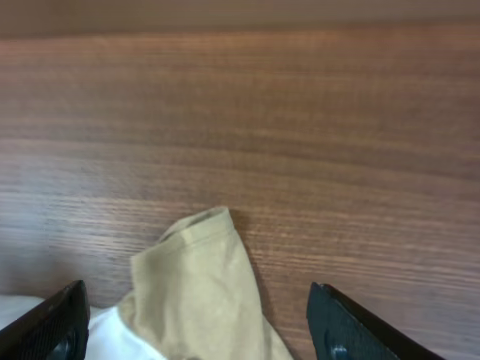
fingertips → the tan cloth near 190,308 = 12cm
